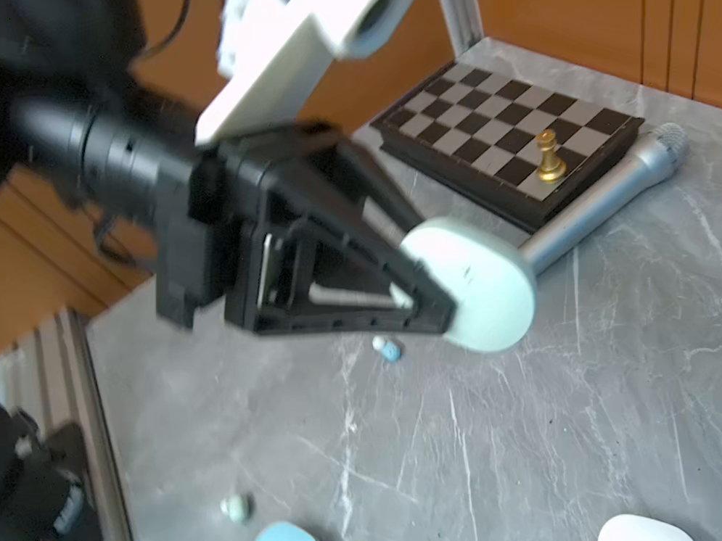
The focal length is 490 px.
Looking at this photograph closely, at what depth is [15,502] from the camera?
0.461 m

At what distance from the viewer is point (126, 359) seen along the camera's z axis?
634 mm

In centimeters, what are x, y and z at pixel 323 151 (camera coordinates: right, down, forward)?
(-1.3, -4.6, 21.4)

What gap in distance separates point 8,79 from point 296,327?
14.7 centimetres

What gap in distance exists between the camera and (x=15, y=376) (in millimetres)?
703

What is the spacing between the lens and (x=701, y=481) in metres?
0.284

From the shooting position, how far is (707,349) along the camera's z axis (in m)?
0.335

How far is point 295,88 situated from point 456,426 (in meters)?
0.286

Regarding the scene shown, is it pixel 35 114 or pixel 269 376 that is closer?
pixel 35 114

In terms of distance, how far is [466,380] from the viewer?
0.413 metres

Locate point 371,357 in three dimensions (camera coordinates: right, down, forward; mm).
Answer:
(14, 79, 476)

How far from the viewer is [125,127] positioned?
0.214 m

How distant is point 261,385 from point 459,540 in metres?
0.255

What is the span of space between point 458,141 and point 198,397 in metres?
0.389

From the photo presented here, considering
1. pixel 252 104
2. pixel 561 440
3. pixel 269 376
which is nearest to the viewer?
pixel 252 104

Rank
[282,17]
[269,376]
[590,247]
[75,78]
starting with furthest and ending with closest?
[269,376], [590,247], [75,78], [282,17]

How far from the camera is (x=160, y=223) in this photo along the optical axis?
0.605 ft

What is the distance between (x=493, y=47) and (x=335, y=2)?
2.273ft

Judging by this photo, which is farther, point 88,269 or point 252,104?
point 88,269

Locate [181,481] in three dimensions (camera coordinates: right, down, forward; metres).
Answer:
(-0.160, 0.183, 0.481)

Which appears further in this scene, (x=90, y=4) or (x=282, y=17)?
(x=90, y=4)

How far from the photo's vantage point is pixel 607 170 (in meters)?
0.465

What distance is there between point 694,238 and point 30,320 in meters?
0.818
